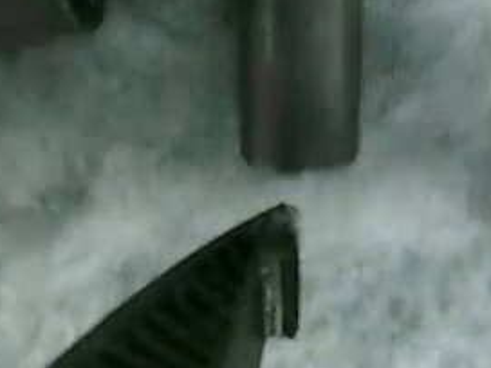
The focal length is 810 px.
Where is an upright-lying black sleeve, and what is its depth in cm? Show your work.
Location: (302, 46)
Endpoints: (239, 45), (361, 45)
Apparent size = 361 − 239 = 122 px
Actual size ≈ 1.8 cm
Depth = focal length × actual size / apparent size = 810 × 1.8 / 122 = 12.0 cm
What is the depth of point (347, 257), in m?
0.13
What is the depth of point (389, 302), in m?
0.13
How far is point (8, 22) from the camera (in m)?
0.11
